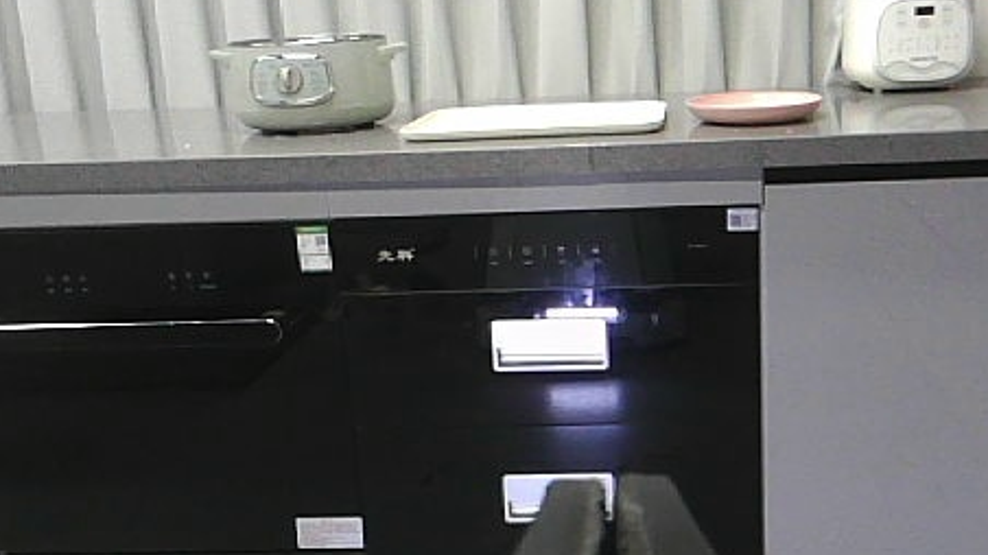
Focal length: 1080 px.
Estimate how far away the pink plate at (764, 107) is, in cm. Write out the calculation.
True span ≈ 17.7 cm
Endpoints: (689, 107), (816, 107)
Span in pixels = 816 - 689 = 127 px
Depth = focal length * true span / span in pixels = 1080 * 17.7 / 127 = 150.5 cm
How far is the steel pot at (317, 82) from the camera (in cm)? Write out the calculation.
True span ≈ 25.1 cm
Endpoints: (223, 87), (391, 79)
Span in pixels = sqrt((391 - 223)^2 + (87 - 79)^2) = 168 px
Depth = focal length * true span / span in pixels = 1080 * 25.1 / 168 = 161.4 cm
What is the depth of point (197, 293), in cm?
152.1
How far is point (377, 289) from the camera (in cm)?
150.3
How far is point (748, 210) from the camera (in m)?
1.437
